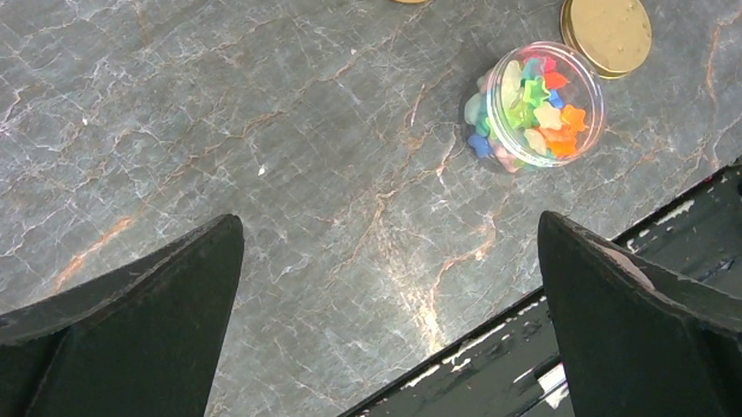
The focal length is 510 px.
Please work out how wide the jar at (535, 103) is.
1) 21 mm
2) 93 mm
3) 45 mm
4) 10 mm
2)
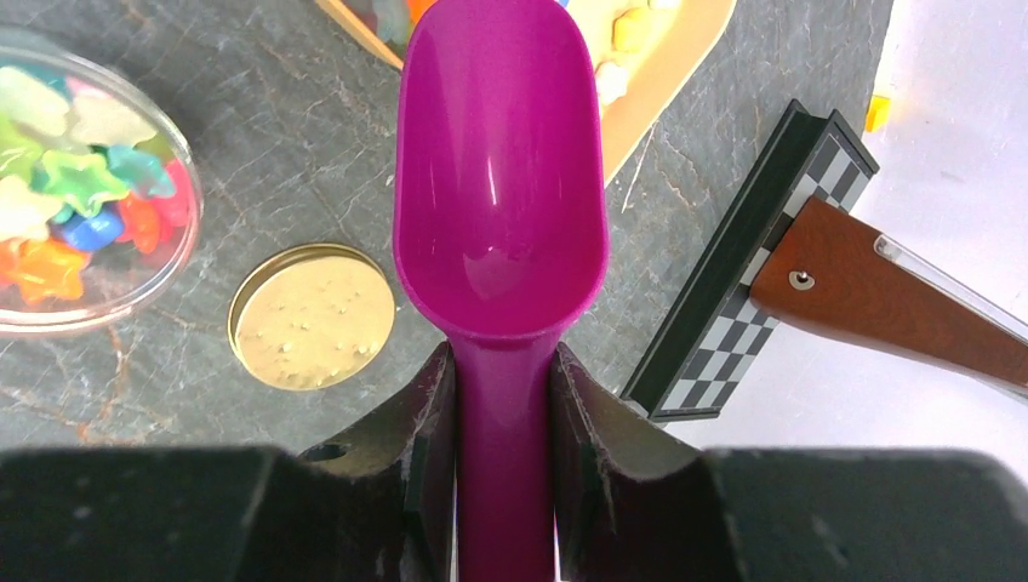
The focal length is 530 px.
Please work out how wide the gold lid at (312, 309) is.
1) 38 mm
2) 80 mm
2)
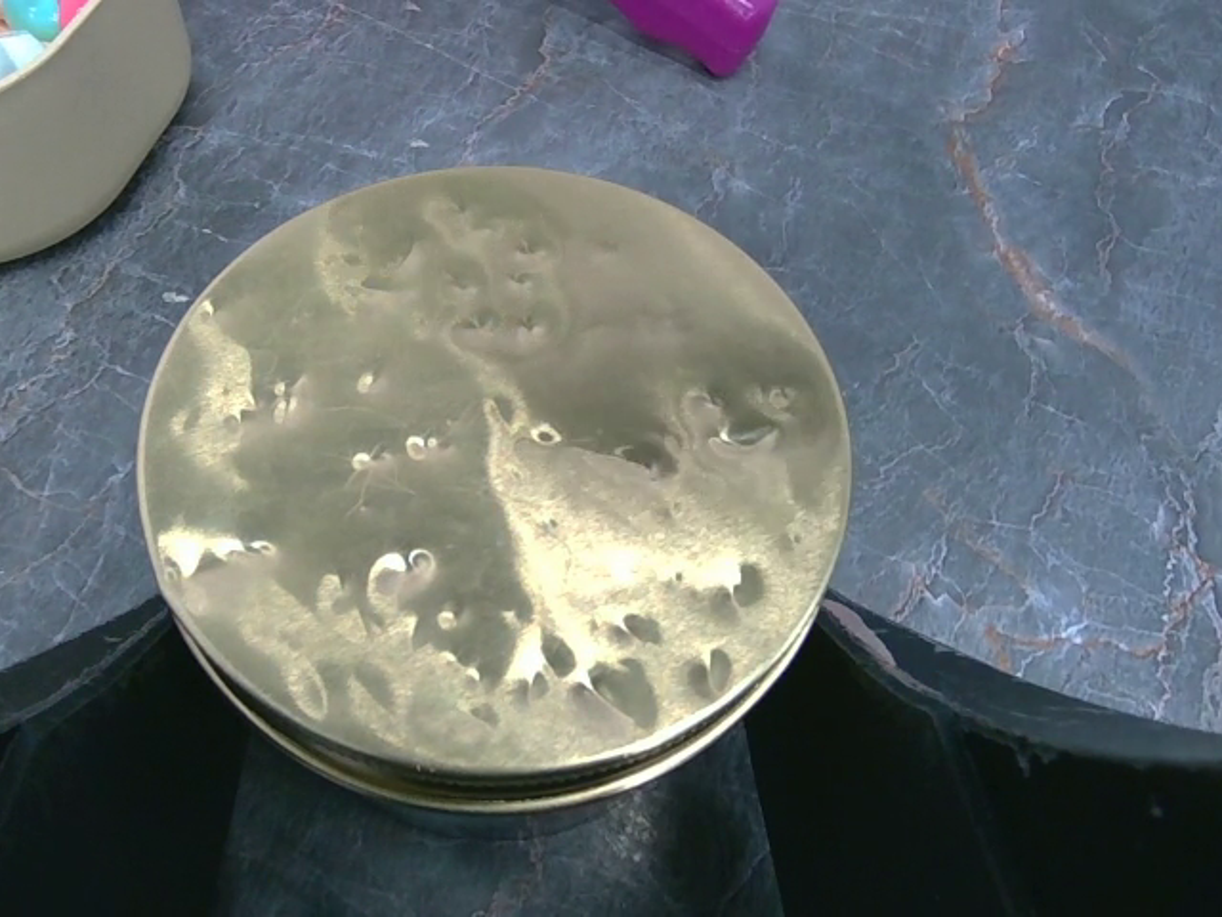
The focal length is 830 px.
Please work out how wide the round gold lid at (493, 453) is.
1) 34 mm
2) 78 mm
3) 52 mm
2)
